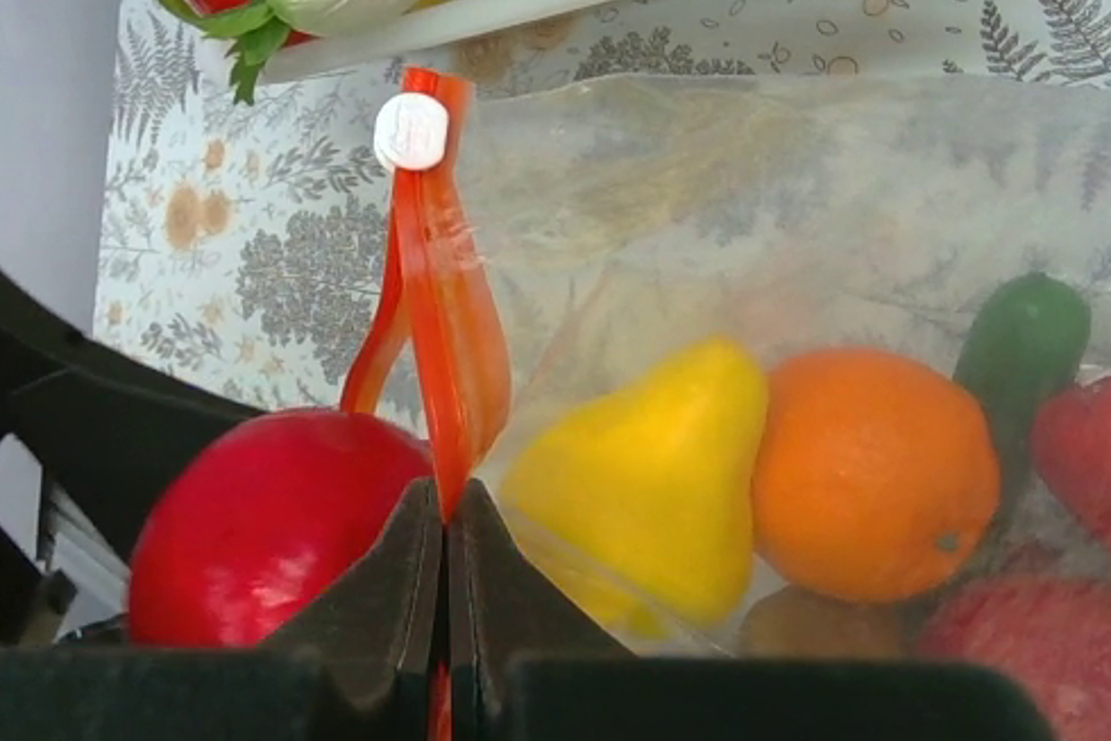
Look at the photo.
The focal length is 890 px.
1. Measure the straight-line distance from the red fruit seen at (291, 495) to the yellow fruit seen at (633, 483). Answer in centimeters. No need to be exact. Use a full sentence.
distance from the red fruit seen at (291, 495) to the yellow fruit seen at (633, 483) is roughly 11 cm
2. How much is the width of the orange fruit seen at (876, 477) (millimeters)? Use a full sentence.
The physical width of the orange fruit seen at (876, 477) comes out to 66 mm.
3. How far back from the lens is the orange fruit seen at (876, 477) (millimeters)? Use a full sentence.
From where the picture was taken, the orange fruit seen at (876, 477) is about 235 mm away.
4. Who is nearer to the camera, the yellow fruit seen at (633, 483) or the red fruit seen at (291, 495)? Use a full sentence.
Between the red fruit seen at (291, 495) and the yellow fruit seen at (633, 483), the nearer to the camera turns out to be the red fruit.
